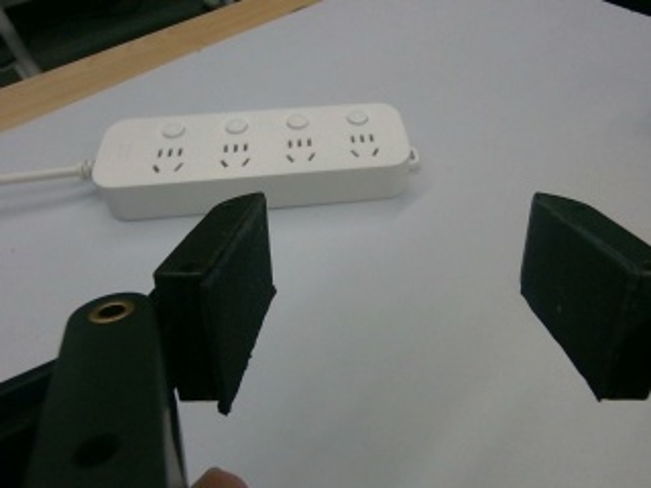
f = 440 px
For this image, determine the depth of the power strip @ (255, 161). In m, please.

About 0.290 metres.

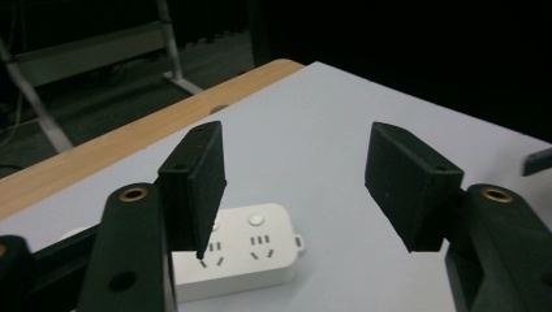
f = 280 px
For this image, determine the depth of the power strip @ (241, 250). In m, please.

About 0.241 metres.

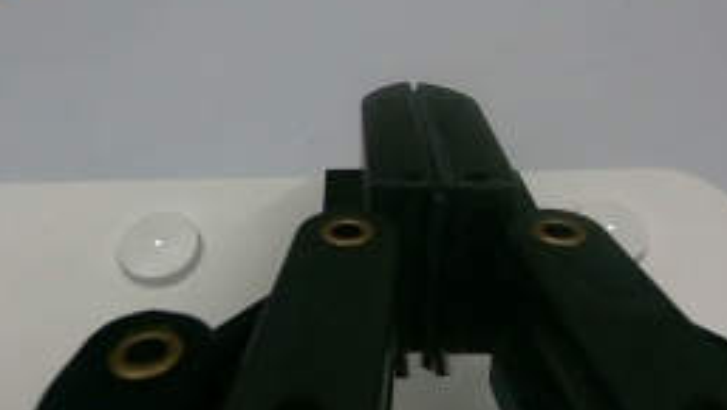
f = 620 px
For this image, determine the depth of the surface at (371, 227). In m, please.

About 0.077 metres.

